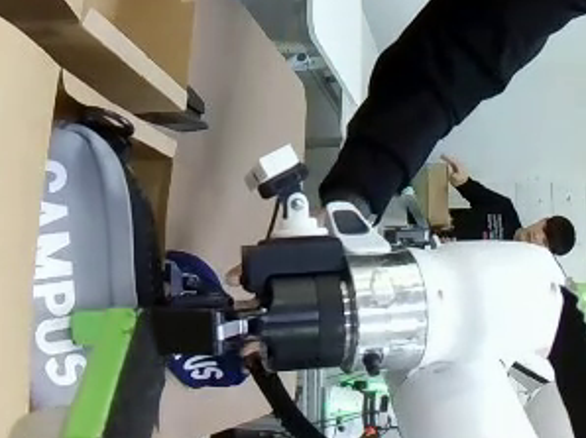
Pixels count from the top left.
estimated 3D distance, the spot at [451, 34] to the spot at [61, 232] = 55.1 centimeters
3D dist the spot at [58, 162] to the spot at [358, 234] = 21.2 centimeters
the spot at [61, 232] distance from lens = 45.1 centimeters
the spot at [451, 34] depth (from camera) = 81.8 centimeters
distance the spot at [14, 317] to the spot at [227, 156] = 58.1 centimeters
farther from camera (the spot at [58, 162] vs the spot at [14, 317]) = the spot at [58, 162]
more distant: the spot at [154, 89] or the spot at [227, 156] = the spot at [227, 156]
